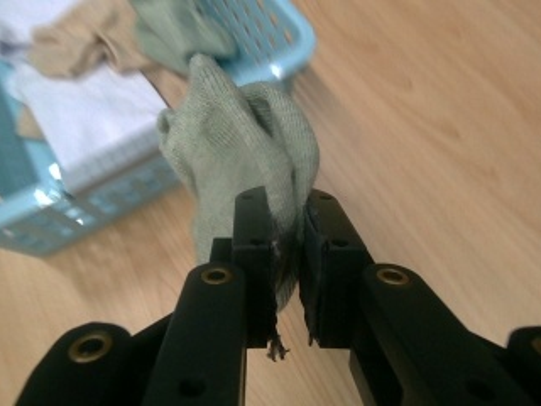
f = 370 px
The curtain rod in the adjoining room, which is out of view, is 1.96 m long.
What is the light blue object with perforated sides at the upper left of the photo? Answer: A plastic basket
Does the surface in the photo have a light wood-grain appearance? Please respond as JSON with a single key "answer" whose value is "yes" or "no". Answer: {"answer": "yes"}
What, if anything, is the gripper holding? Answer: The gripper is holding a grey-green knitted fabric item that resembles a sock.
How much more depth does the spot at (332, 161) have than the grey-green knit sock located at (244, 142)? Answer: approx. 15.7 centimeters
Depth check: is the spot at (21, 384) in front of the spot at (420, 127) from the camera's point of view? (Y/N) Answer: Y
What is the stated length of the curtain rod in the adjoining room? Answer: 1.96 m
